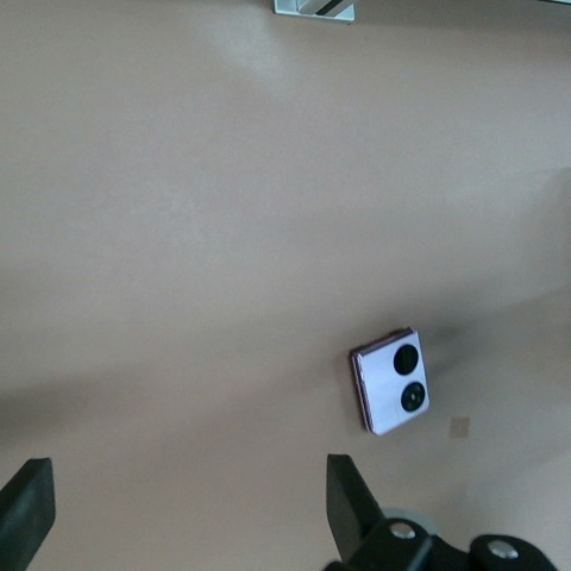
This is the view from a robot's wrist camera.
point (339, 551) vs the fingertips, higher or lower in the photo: lower
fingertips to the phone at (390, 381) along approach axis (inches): 10.8
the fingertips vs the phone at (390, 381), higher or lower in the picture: lower
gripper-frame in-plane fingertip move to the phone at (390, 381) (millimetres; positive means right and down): (173, 49)
